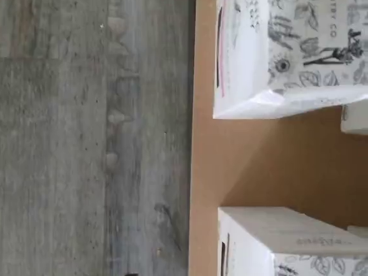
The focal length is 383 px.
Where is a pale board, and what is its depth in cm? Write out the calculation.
Pixel: (260, 158)
Edges: (192, 125), (339, 127)
Apparent span = √((339 − 192)² + (127 − 125)²) = 147 px
True span ≈ 14.2 cm
Distance from the camera = focal length × true span ÷ apparent span = 383 × 14.2 ÷ 147 = 37.0 cm
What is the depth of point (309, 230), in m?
0.241
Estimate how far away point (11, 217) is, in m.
0.429
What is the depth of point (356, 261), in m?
0.186
